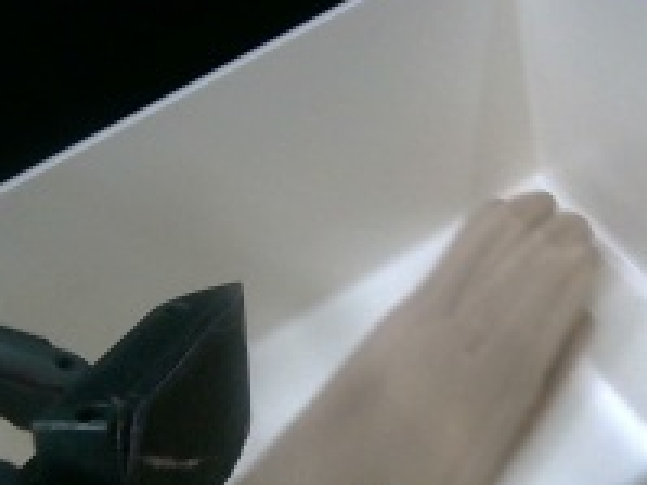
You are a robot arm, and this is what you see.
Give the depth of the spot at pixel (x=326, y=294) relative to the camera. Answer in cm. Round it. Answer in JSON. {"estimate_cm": 36}
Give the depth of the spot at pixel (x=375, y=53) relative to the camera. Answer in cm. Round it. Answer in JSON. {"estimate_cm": 30}
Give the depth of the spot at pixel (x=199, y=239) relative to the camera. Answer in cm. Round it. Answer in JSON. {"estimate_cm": 31}
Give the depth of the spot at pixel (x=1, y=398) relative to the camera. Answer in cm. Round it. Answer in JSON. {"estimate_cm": 16}
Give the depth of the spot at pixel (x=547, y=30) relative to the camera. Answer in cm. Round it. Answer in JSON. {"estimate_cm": 30}
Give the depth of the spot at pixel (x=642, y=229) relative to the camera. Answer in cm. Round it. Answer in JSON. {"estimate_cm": 29}
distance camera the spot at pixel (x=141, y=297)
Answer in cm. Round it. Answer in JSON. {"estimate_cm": 31}
